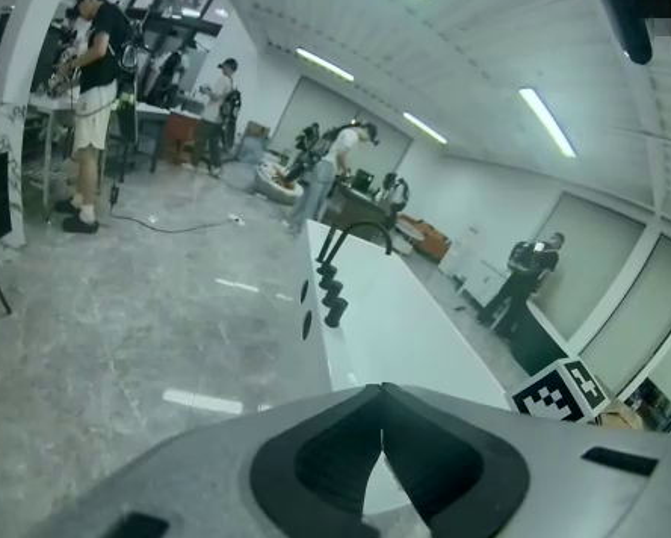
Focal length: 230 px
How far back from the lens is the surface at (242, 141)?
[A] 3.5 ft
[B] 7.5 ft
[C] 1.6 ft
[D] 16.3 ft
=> D
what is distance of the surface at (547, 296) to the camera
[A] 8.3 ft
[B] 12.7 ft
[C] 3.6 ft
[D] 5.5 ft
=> A
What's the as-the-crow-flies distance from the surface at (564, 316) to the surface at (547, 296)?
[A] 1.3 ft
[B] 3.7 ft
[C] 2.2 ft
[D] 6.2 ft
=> A
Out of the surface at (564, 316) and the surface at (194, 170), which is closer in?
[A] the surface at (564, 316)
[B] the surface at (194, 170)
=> A
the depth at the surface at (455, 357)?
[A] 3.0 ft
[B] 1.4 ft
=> A
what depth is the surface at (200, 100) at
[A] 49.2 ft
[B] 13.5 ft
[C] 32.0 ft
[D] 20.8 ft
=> B
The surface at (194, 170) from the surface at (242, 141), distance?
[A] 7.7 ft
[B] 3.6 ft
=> A
